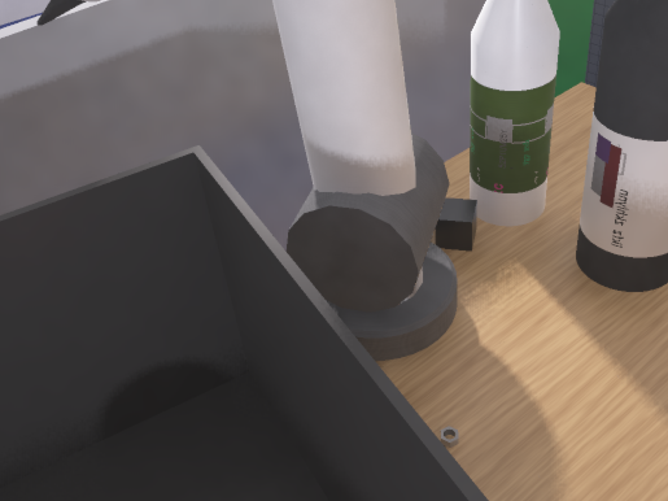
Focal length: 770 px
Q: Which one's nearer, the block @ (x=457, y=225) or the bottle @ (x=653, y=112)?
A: The bottle
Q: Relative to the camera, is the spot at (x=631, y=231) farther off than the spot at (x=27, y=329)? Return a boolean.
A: True
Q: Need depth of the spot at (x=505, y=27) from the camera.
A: 25 in
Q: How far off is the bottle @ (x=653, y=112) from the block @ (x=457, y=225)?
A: 8 in
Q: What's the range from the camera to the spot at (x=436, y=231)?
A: 29 in
